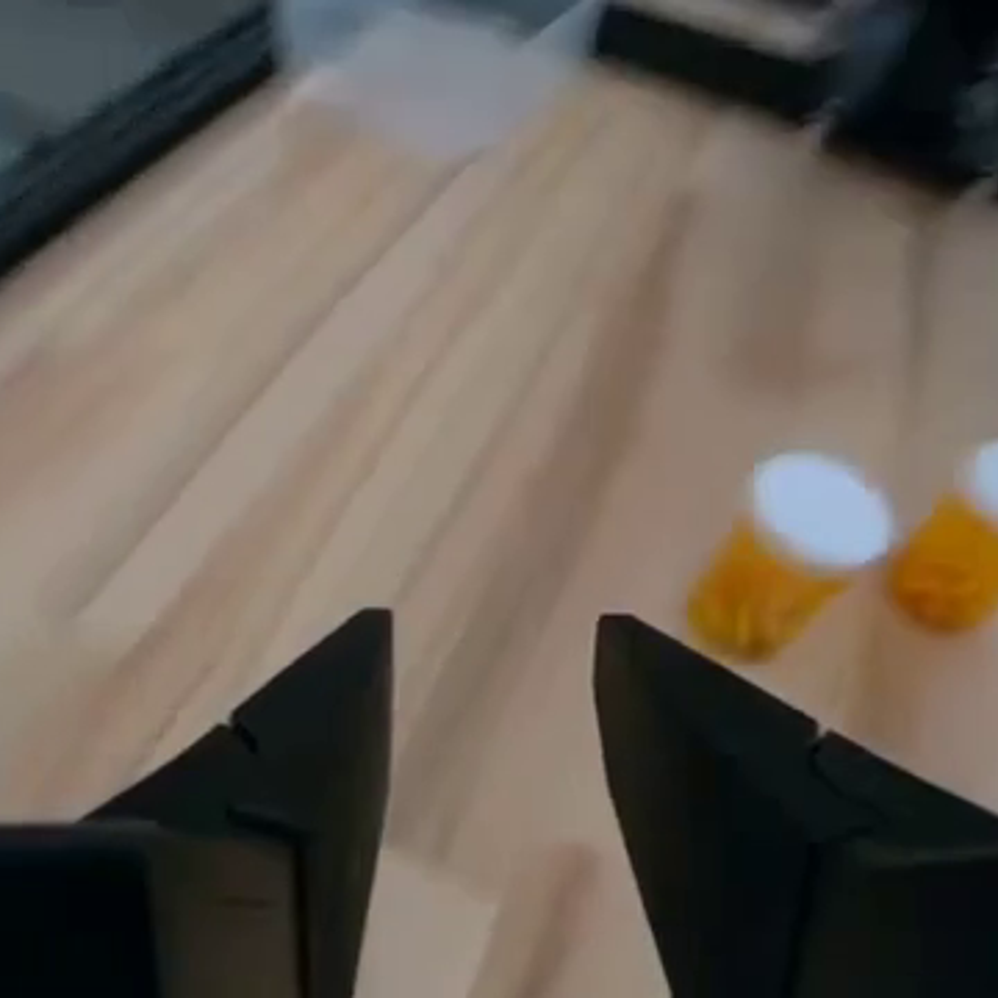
**From the wrist camera, does the white cap @ [819, 508] show up left or right of the gripper?
A: left B: right**
B

**How far is the white cap @ [819, 508] in front of your fingers, counting only the gripper's forward direction?
A: 0.170 metres B: 0.088 metres C: 0.327 metres D: 0.629 metres**
A

